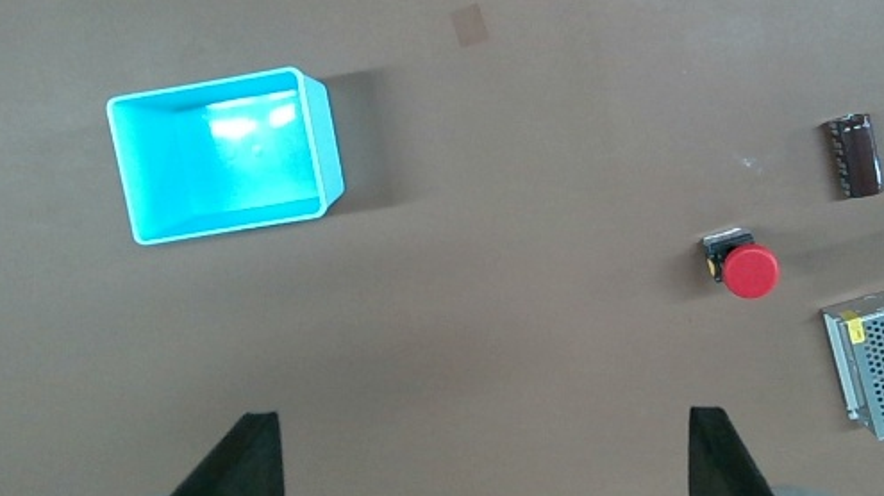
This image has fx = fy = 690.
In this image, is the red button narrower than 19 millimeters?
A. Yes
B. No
B.
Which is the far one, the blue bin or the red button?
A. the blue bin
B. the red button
A.
